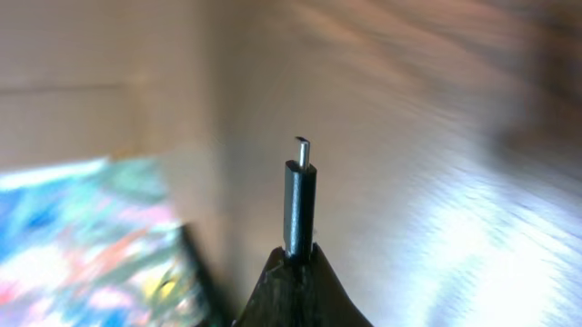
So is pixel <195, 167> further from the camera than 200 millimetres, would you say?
yes
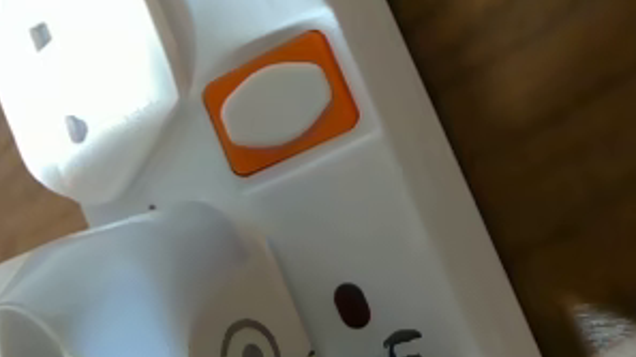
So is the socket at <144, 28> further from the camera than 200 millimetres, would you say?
no
